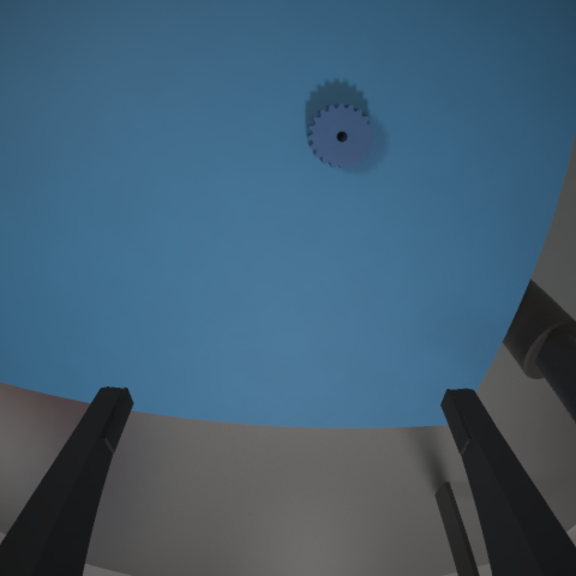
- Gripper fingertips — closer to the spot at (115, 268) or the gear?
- the gear
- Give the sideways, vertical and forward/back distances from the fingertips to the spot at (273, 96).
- 1.1 cm left / 7.4 cm up / 20.4 cm forward
